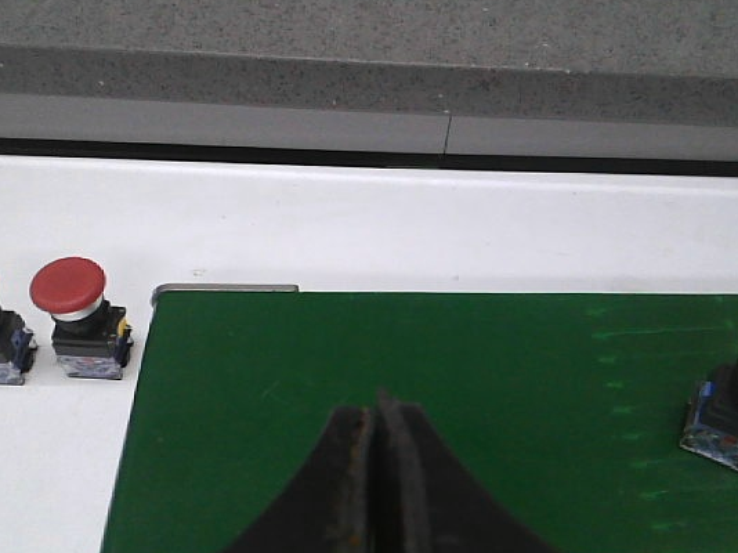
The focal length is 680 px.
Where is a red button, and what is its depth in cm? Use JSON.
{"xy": [68, 284], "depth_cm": 36.0}
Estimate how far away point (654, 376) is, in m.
0.349
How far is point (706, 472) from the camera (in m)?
0.316
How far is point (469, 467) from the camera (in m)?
0.313
